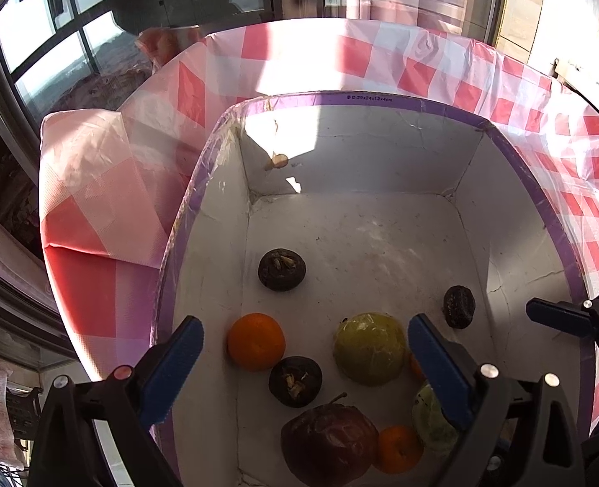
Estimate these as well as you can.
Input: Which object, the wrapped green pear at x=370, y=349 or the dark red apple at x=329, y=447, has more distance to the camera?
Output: The wrapped green pear is more distant.
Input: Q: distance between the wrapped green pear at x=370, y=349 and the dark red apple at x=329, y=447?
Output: About 82 mm apart.
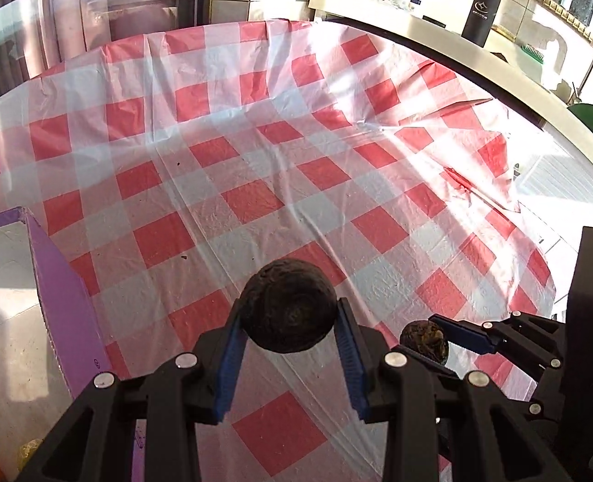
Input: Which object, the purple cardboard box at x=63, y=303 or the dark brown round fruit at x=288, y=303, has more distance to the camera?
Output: The purple cardboard box is more distant.
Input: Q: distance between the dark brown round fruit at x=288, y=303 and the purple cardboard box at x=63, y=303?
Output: About 157 mm apart.
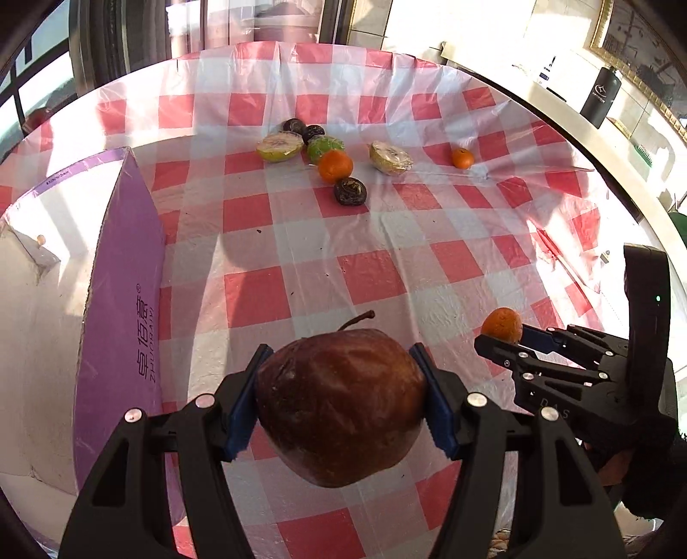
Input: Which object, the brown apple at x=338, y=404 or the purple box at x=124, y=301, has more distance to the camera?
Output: The purple box is more distant.
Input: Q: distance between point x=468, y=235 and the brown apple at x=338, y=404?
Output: About 320 mm apart.
